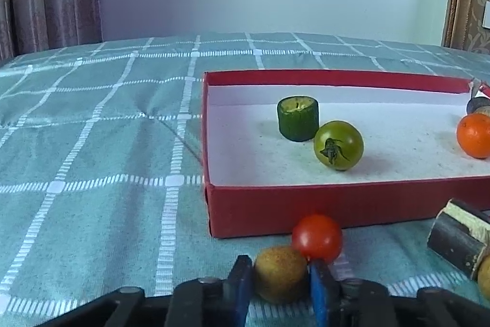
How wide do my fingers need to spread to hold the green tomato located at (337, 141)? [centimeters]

3.4 cm

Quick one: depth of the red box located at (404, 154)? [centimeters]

28.0 cm

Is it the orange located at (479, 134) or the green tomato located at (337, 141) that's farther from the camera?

The orange

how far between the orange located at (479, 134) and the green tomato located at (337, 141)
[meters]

0.140 m

